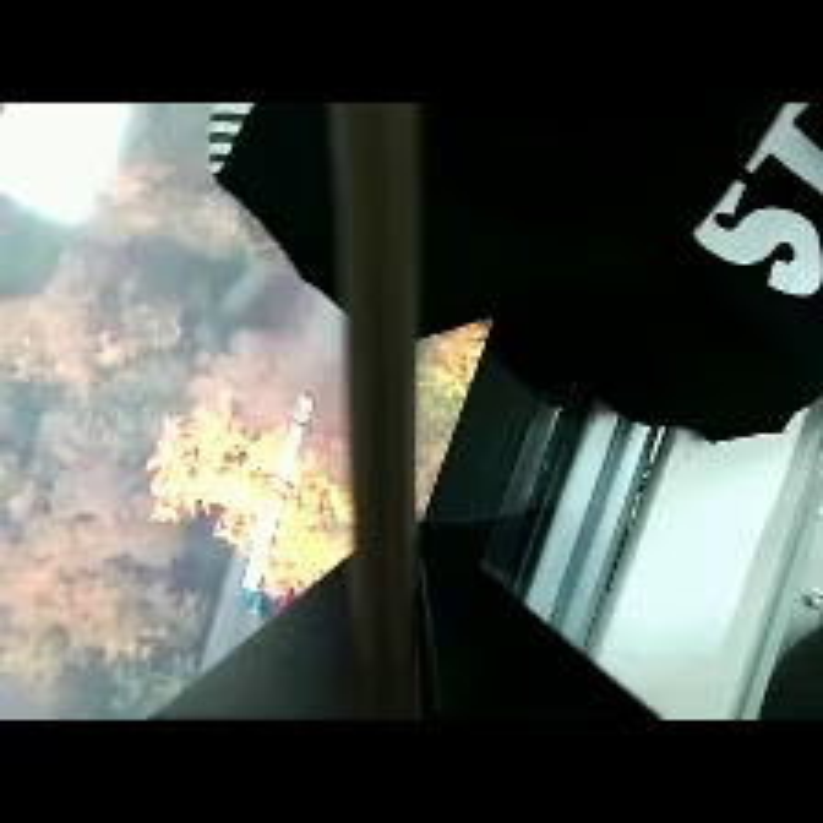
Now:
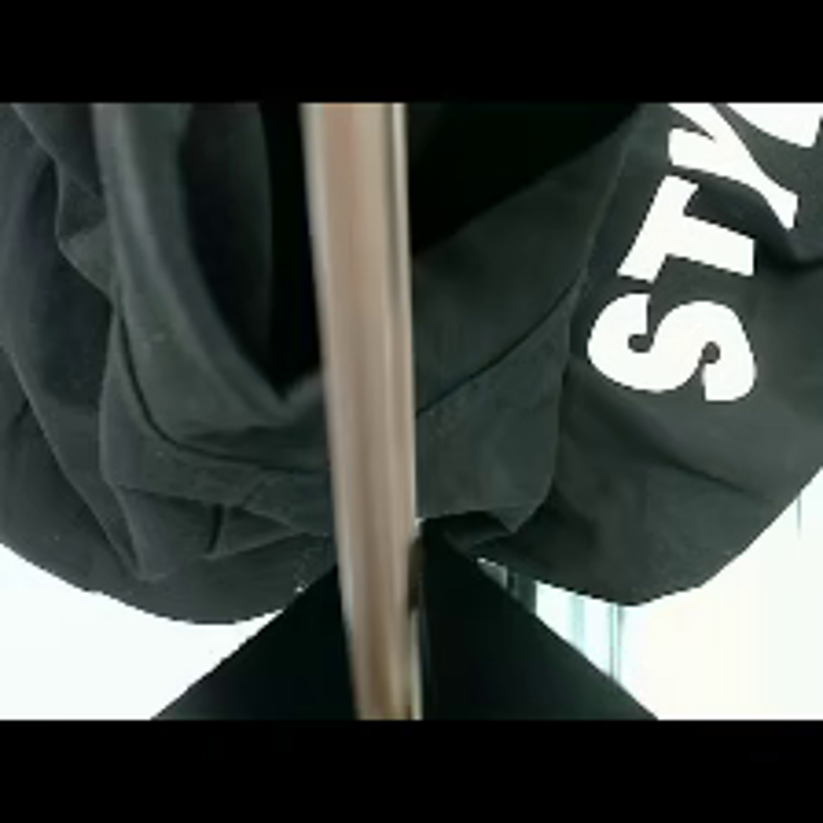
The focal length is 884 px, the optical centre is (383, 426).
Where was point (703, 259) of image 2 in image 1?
[798, 171]
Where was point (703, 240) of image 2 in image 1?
[806, 157]
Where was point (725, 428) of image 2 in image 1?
[777, 310]
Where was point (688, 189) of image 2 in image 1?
[800, 107]
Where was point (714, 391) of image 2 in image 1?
[778, 282]
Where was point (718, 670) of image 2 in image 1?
[721, 544]
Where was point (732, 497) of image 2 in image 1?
[766, 368]
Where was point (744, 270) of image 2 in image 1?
out of view
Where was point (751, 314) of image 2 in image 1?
out of view
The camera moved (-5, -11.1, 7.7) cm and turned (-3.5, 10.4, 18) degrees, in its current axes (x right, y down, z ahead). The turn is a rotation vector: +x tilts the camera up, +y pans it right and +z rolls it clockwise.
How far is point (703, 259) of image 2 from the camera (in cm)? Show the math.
Match in image 1: (798, 171)
Lens distortion: small
Without the rotation = (798, 171) rotated by (3.5, -10.4, -18) degrees = (524, 40)
Disparity in y = 40 - 259 = -219 px
Pixels from centre = 40 - 426 = -386 px
Depth = (focal length * move down - pixels from centre * move ahead) / disparity = (884 * (-11.1) - (-386) * 7.7) / (-219) = (-9812.4 - (-2972.2)) / (-219) = -6840.2 / (-219) = 31.2 cm
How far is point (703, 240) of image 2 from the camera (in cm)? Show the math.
Match in image 1: (806, 157)
Lens distortion: small
Without the rotation = (806, 157) rotated by (3.5, -10.4, -18) degrees = (527, 25)
Disparity in y = 25 - 240 = -215 px
Pixels from centre = 25 - 426 = -401 px
Depth = (focal length * move down - pixels from centre * move ahead) / disparity = (884 * (-11.1) - (-401) * 7.7) / (-215) = (-9812.4 - (-3087.7)) / (-215) = -6724.7 / (-215) = 31.3 cm
